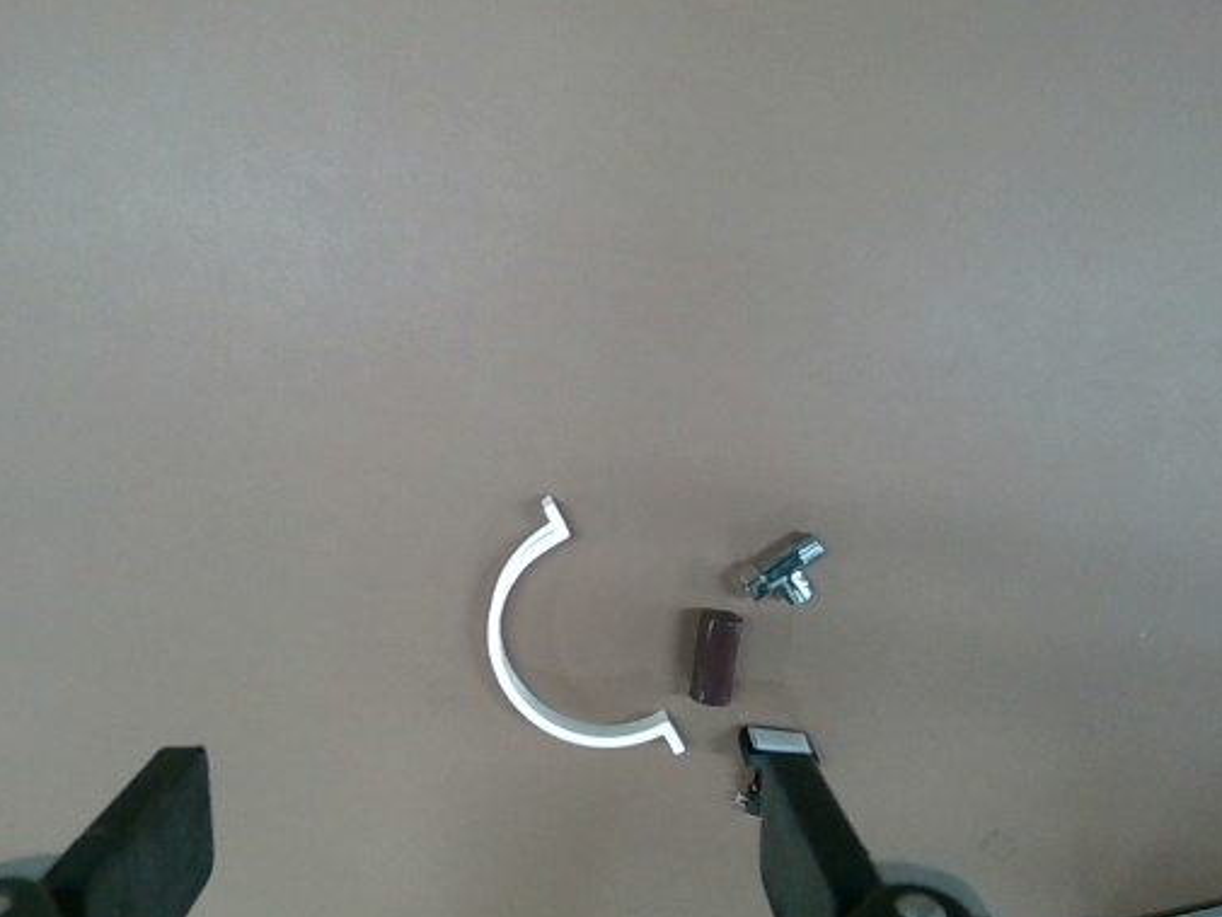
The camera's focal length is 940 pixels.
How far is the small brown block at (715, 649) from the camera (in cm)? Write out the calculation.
Actual size ≈ 6.5 cm
Edges: (711, 706), (719, 612)
Size in pixels = √((719 − 711)² + (706 − 612)²) = 94 px
Depth = focal length × actual size ÷ size in pixels = 940 × 6.5 ÷ 94 = 65.0 cm
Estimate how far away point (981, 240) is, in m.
0.633
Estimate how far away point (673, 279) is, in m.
0.635
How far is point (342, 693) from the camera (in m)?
0.668
